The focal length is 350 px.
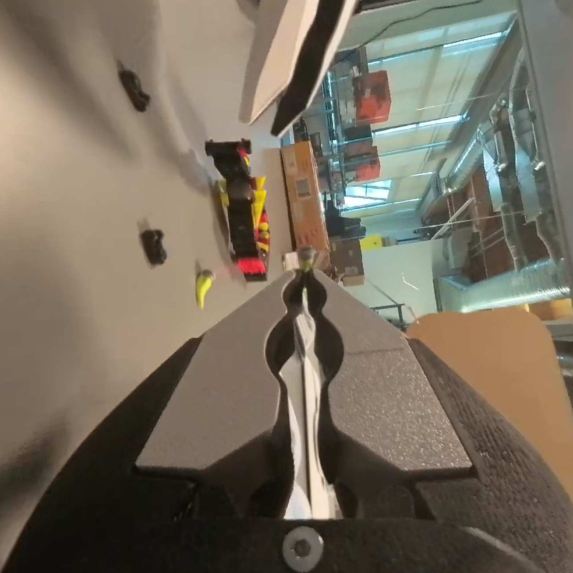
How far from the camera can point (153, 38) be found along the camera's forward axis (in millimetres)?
179

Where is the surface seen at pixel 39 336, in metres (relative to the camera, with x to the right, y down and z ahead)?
(-0.061, 0.013, 0.091)

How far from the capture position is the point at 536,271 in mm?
3769

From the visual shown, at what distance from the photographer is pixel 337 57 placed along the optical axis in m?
3.48

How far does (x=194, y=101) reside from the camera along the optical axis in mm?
219

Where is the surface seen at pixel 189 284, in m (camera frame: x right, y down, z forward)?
(-0.047, 0.000, 0.178)

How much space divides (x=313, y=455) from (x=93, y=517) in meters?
0.42

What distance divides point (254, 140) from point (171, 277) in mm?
251

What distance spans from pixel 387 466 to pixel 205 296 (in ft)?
0.48

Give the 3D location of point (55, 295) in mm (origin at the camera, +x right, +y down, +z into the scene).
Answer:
(-62, 3, 98)

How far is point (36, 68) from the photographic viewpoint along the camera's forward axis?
105 mm

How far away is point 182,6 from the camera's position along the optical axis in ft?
0.73

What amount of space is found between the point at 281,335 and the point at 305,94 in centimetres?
15.0

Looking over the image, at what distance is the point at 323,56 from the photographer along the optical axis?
188mm

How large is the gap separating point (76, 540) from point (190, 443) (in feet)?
0.07

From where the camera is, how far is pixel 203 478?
0.206ft

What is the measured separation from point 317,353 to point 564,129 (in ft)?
11.78

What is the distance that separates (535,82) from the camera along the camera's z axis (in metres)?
2.80
